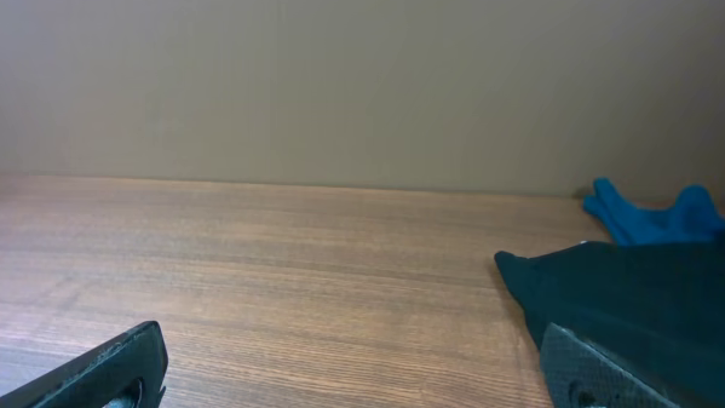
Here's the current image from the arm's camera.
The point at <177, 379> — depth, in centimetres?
31.3 centimetres.
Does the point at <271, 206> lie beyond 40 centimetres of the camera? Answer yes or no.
Yes.
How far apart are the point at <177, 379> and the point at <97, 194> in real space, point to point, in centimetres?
47.3 centimetres.
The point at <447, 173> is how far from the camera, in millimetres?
603 millimetres.
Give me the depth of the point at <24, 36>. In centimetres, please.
60.5 centimetres.
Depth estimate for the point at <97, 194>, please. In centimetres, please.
64.9 centimetres.
